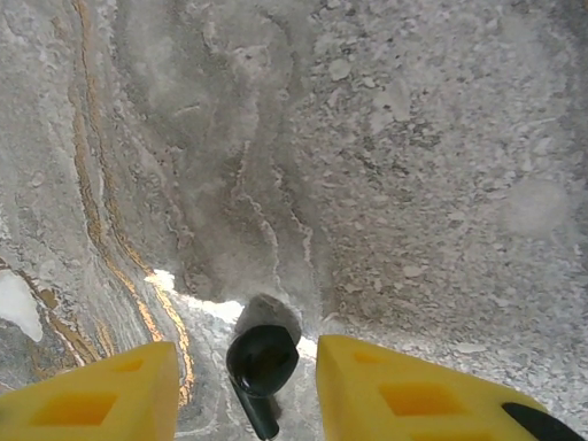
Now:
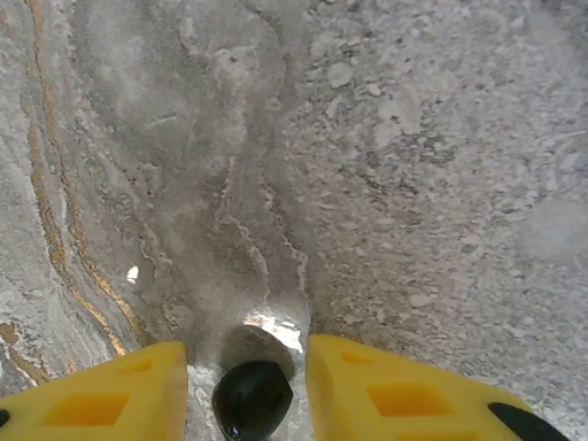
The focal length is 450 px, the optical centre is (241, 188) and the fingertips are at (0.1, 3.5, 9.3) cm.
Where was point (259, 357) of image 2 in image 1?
[268, 322]
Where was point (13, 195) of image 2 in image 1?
[58, 175]
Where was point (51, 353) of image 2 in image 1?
[85, 317]
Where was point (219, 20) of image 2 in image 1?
[237, 23]
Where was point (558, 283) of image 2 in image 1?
[537, 256]
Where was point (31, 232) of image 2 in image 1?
[72, 207]
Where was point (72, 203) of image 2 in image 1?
[109, 182]
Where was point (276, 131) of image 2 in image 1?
[284, 118]
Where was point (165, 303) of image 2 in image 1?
[187, 272]
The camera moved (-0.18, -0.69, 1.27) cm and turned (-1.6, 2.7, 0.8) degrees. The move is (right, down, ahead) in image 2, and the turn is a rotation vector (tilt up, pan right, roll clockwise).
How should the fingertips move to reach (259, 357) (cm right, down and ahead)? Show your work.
In image 1: (268, 322)
Lens distortion: small
With the camera's turn undone = (268, 322) rotated by (1.6, -2.7, -0.8) degrees = (248, 308)
Shift in y = 308 − 357 = -49 px
Pixels from centre = 308 − 188 = 120 px
Depth = (focal length × move down − pixels from centre × move ahead) / shift = (450 × (-0.69) − 120 × 1.27) / (-49) = (-310.5 − 152.4) / (-49) = -462.9 / (-49) = 9.4 cm
Right of the camera = (x − centre x) × depth / focal length = (259 − 241) × 9.4 / 450 = 0.4 cm
Down from the camera = (y − centre y) × depth / focal length = (357 − 188) × 9.4 / 450 = 3.5 cm
From the fingertips = (right, down, depth) − fingertips = (0.4, 3.5, 9.4) − (0.1, 3.5, 9.3) = (0.3, 0.0, 0.1) cm
Between the fingers? yes
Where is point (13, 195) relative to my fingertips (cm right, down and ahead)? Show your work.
In image 1: (58, 175)
Lens distortion: small
With the camera's turn undone = (58, 175) rotated by (1.6, -2.7, -0.8) degrees = (32, 165)
Shift in y = 165 − 195 = -30 px
Pixels from centre = 165 − 188 = -23 px
Depth = (focal length × move down − pixels from centre × move ahead) / shift = (450 × (-0.69) − (-23) × 1.27) / (-30) = (-310.5 − (-29.21)) / (-30) = -281.29 / (-30) = 9.4 cm
Right of the camera = (x − centre x) × depth / focal length = (13 − 241) × 9.4 / 450 = -4.8 cm
Down from the camera = (y − centre y) × depth / focal length = (195 − 188) × 9.4 / 450 = 0.1 cm
From the fingertips = (right, down, depth) − fingertips = (-4.8, 0.1, 9.4) − (0.1, 3.5, 9.3) = (-4.9, -3.4, 0.1) cm
Between the fingers? no
